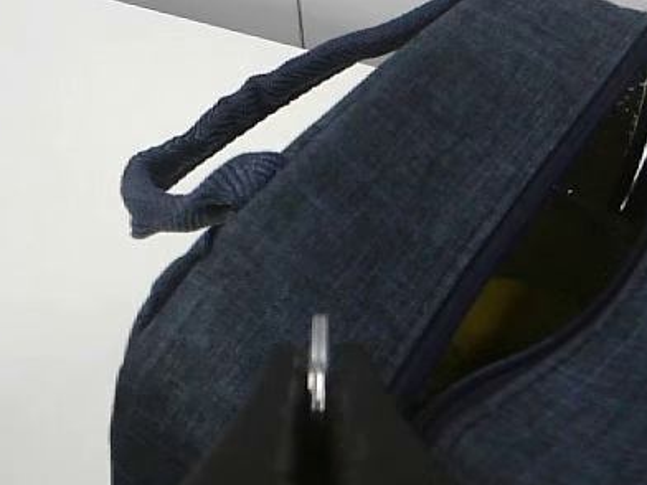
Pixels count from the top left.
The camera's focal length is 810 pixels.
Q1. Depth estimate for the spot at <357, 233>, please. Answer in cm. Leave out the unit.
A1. 15.0

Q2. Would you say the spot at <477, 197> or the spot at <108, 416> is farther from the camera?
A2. spot at <108, 416>

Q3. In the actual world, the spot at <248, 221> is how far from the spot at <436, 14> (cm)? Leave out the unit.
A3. 8.8

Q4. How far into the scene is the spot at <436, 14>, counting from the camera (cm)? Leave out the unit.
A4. 20.2

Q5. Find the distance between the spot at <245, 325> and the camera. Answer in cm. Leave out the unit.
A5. 13.8

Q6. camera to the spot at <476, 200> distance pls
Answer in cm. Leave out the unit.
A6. 16.0

